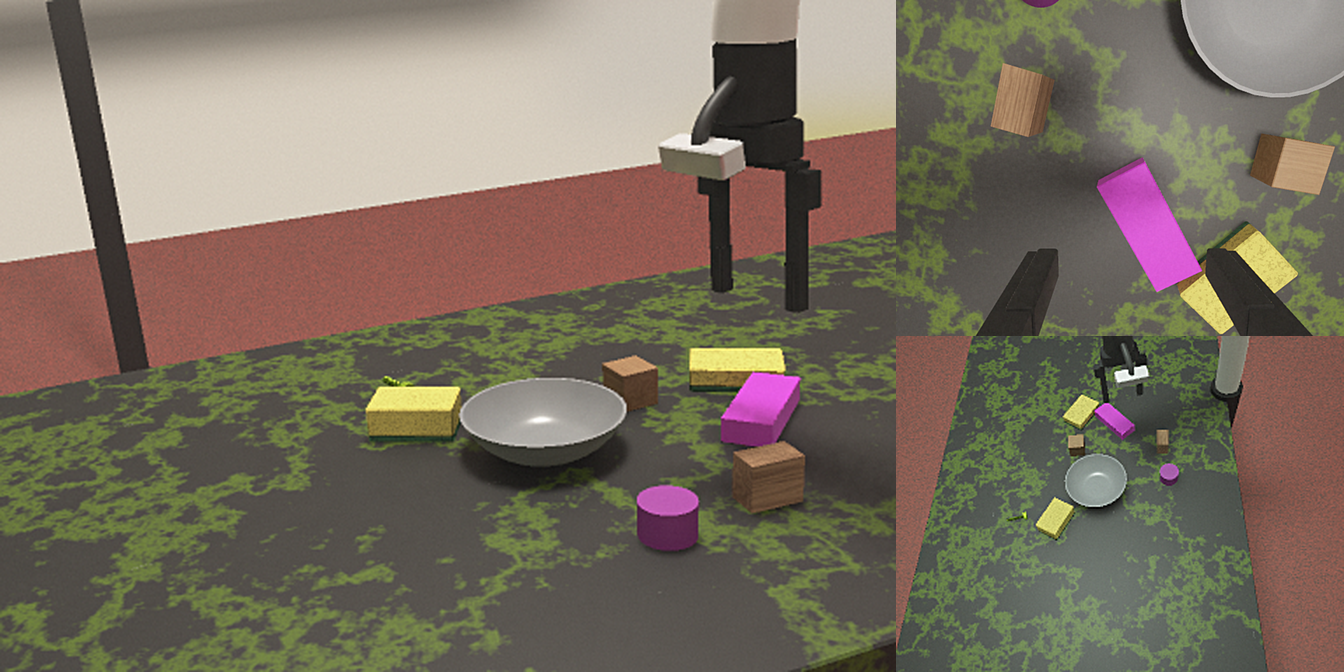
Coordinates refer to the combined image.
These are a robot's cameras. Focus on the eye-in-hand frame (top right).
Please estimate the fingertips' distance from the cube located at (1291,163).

Around 16.5 centimetres

